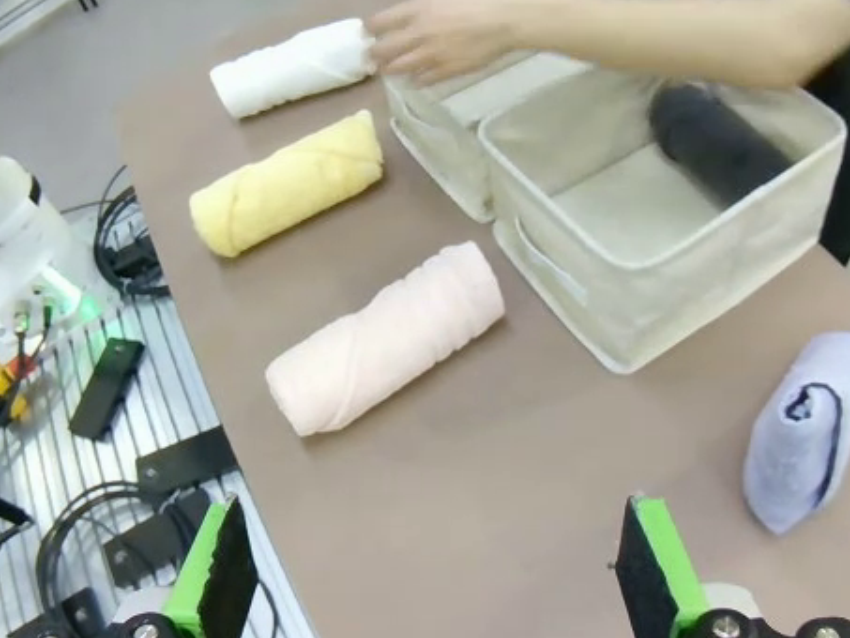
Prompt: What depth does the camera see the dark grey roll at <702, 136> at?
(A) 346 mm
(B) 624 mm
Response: B

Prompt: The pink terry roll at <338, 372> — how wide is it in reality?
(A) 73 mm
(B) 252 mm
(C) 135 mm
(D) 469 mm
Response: A

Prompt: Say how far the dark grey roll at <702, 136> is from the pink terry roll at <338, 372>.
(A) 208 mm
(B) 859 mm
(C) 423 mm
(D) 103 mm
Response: C

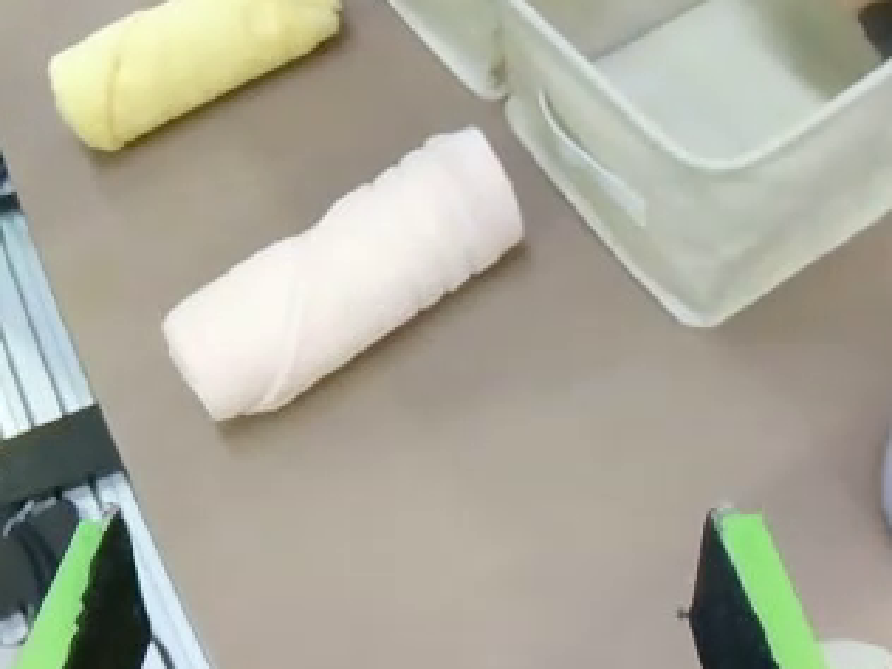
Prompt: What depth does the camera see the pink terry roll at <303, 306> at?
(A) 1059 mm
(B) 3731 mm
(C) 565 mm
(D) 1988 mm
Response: C

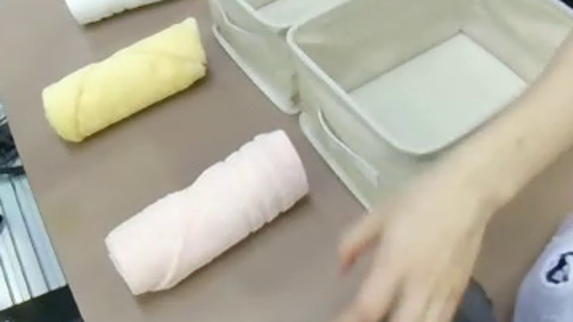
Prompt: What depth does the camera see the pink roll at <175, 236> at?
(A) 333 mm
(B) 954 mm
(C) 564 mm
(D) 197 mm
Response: C

